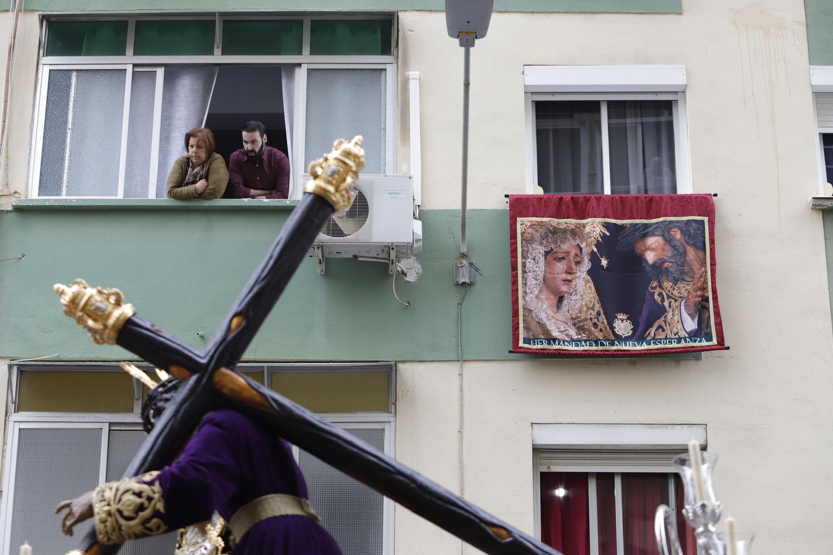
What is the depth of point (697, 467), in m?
3.100
